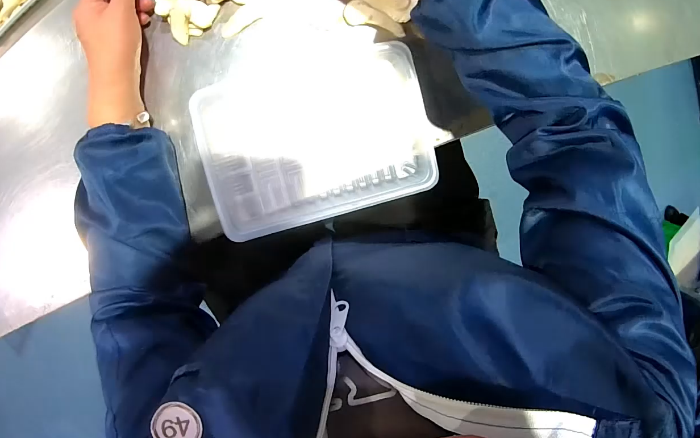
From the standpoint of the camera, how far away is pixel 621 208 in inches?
6.86

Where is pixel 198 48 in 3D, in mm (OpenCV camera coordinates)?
(-151, -168, 294)

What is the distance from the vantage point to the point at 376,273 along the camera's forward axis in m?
0.221

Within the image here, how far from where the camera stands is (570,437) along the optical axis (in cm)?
10.4

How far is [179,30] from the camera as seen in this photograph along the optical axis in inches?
10.91

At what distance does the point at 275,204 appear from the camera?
33.8 centimetres

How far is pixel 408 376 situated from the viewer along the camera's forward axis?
0.539 ft

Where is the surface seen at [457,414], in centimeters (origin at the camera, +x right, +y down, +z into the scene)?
(4.5, 8.2, 12.5)

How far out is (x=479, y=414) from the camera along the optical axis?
0.395 feet

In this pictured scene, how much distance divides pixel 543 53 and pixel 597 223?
0.406 ft

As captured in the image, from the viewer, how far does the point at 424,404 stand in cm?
13.5

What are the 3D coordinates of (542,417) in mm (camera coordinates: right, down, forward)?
(79, 83, 112)

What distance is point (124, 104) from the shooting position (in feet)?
0.810
